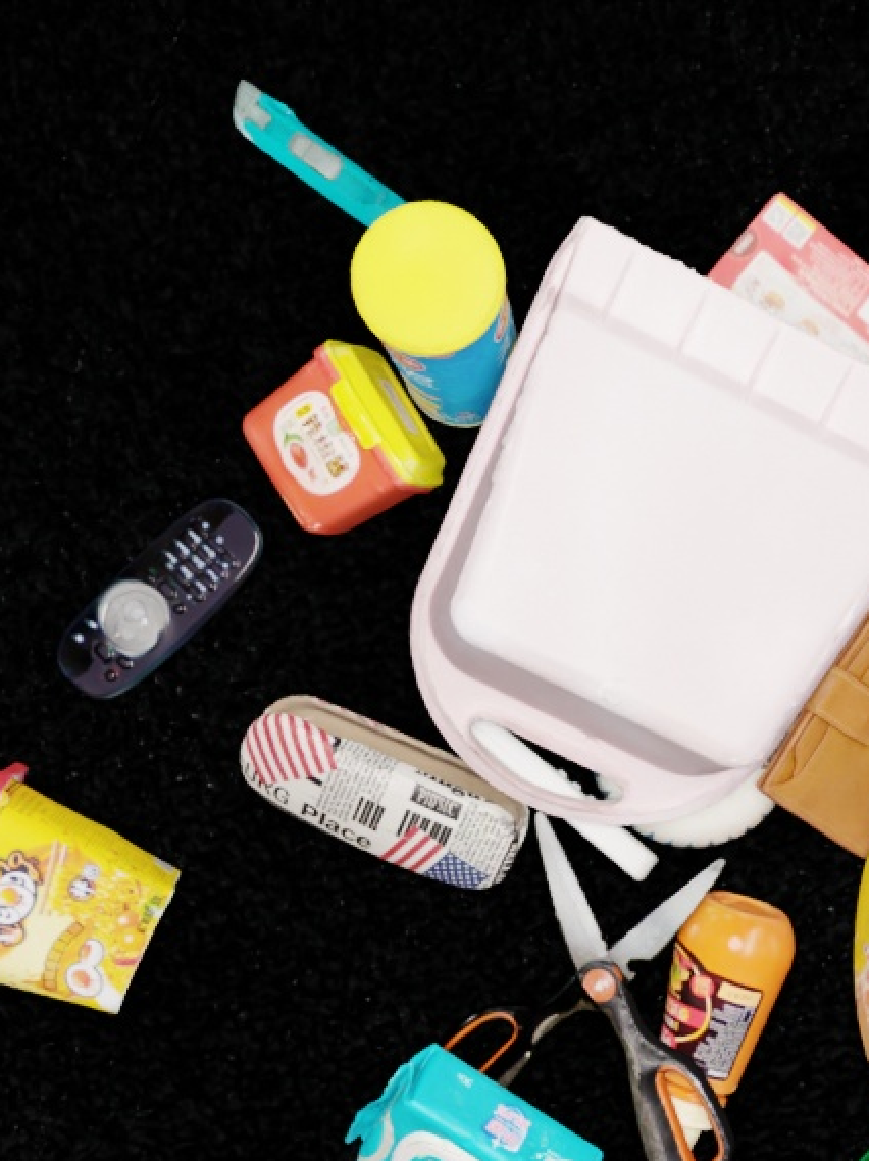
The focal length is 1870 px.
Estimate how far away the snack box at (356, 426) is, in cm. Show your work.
Opposite edges: (318, 346), (408, 498)
True size across the view ≈ 9.8 cm
Size in pixels = sqrt((408 - 318)^2 + (498 - 346)^2) = 177 px
Distance from the camera = focal length * true size / size in pixels = 1870 * 9.8 / 177 = 103.5 cm
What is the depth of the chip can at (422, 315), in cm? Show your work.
Opposite edges: (437, 201), (437, 423)
True size across the view ≈ 11.5 cm
Size in pixels = 423 - 201 = 222 px
Distance from the camera = focal length * true size / size in pixels = 1870 * 11.5 / 222 = 96.9 cm
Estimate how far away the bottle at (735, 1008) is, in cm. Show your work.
Opposite edges: (785, 913), (709, 1088)
True size across the view ≈ 10.7 cm
Size in pixels = sqrt((785 - 709)^2 + (1088 - 913)^2) = 191 px
Distance from the camera = focal length * true size / size in pixels = 1870 * 10.7 / 191 = 104.8 cm
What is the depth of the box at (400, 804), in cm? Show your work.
Opposite edges: (247, 728), (518, 852)
True size across the view ≈ 16.5 cm
Size in pixels = sqrt((518 - 247)^2 + (852 - 728)^2) = 298 px
Distance from the camera = focal length * true size / size in pixels = 1870 * 16.5 / 298 = 103.5 cm
